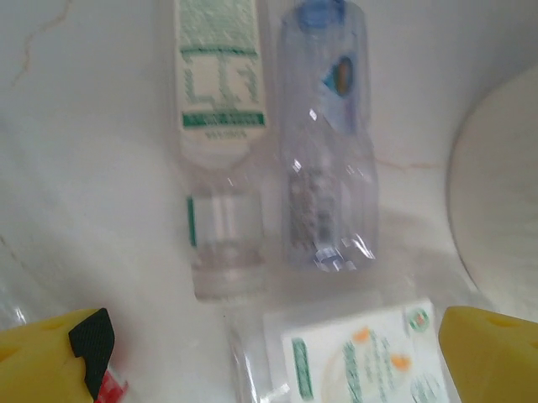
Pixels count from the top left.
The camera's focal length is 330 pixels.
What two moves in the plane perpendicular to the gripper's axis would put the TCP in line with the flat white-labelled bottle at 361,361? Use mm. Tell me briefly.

Go 45 mm right and 73 mm down.

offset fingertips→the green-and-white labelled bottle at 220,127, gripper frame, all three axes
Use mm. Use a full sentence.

The TCP reaches the green-and-white labelled bottle at 220,127 after a tool-frame translation of 25 mm left, 36 mm up and 84 mm forward.

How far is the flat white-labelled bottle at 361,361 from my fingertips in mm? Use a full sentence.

The separation between the fingertips and the flat white-labelled bottle at 361,361 measures 97 mm.

